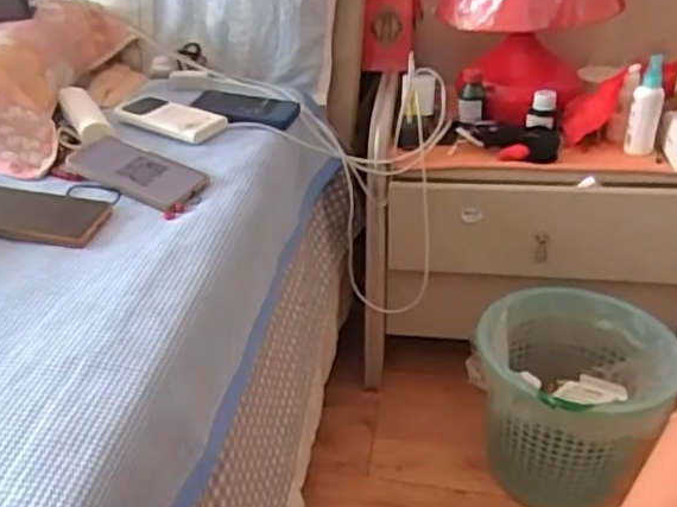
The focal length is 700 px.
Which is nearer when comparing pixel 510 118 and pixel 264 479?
pixel 264 479

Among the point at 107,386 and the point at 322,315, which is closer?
the point at 107,386

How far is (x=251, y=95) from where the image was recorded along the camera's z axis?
3.215 feet

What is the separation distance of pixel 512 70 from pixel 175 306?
751mm

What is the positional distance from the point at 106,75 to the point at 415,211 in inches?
20.03

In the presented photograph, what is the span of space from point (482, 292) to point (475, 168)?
0.199 meters

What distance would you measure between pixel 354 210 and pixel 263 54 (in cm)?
28.2

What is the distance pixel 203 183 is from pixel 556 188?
500 millimetres

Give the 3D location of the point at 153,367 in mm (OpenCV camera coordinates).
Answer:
(-149, 91, 545)

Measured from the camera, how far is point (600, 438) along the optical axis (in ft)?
2.950

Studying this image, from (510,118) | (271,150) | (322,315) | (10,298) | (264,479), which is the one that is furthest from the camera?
(510,118)

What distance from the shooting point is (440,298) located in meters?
1.098

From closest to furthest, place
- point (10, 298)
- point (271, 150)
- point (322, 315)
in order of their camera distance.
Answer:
point (10, 298) < point (271, 150) < point (322, 315)

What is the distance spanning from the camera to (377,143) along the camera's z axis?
3.668ft

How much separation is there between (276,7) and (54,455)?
2.558 feet

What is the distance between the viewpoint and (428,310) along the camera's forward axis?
111.5cm

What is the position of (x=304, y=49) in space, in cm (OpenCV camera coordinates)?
(-5.4, -31.0, 105.3)

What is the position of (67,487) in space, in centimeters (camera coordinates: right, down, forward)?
(-17.9, 15.3, 44.2)

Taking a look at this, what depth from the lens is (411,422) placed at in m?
1.144

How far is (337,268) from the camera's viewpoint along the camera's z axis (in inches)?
42.67

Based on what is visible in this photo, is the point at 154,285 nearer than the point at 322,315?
Yes

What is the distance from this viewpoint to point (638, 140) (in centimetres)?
103.4

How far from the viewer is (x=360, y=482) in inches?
40.98
